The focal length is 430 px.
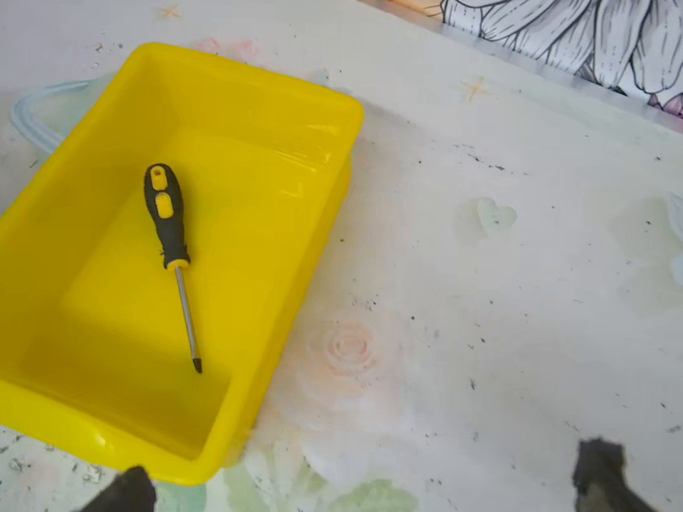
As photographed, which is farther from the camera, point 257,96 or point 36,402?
point 257,96

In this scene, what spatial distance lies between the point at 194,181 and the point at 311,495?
240 millimetres

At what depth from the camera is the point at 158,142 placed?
369mm

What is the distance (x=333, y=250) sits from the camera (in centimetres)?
33.3

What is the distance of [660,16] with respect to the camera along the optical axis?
1.176 feet

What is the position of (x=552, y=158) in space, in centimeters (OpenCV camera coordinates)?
(18.7, -8.1, 36.7)

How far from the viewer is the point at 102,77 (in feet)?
1.38

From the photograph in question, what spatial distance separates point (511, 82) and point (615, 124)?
0.335 ft

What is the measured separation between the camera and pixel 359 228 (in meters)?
0.34

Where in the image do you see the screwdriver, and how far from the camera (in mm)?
(172, 249), 321 mm

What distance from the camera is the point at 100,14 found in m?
0.46

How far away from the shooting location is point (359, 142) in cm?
37.8

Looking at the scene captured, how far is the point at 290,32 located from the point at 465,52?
0.18 metres

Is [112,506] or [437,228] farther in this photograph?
[437,228]

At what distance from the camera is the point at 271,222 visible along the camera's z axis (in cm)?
34.3

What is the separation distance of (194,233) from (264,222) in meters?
0.05

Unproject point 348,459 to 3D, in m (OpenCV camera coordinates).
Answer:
(0.005, 0.119, 0.274)

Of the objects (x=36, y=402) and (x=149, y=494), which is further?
(x=36, y=402)
